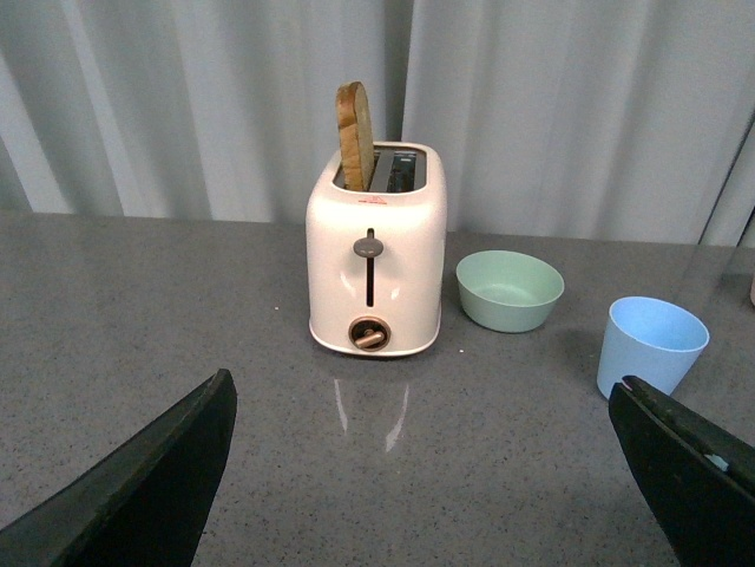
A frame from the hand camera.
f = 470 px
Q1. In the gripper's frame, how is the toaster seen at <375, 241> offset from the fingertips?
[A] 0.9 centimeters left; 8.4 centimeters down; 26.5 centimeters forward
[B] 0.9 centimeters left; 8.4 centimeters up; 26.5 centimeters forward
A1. A

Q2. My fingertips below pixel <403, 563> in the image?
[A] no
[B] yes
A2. A

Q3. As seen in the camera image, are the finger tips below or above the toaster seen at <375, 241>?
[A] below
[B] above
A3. A

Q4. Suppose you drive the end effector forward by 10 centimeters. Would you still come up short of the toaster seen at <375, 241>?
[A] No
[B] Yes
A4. B

